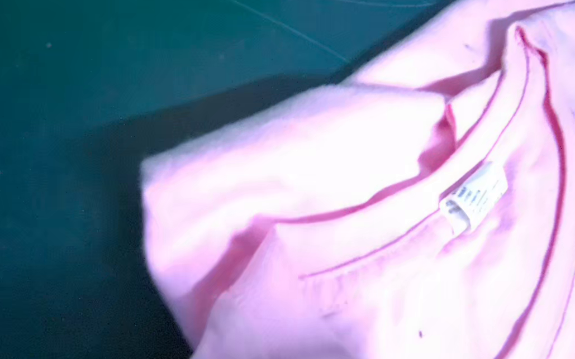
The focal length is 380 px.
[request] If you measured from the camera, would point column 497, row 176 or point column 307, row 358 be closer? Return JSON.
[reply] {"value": "point column 307, row 358"}
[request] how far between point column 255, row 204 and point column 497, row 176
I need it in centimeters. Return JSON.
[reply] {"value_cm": 10.8}
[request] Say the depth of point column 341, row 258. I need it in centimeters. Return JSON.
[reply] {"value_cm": 12.6}
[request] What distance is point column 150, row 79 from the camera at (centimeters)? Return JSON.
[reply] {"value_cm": 10.9}
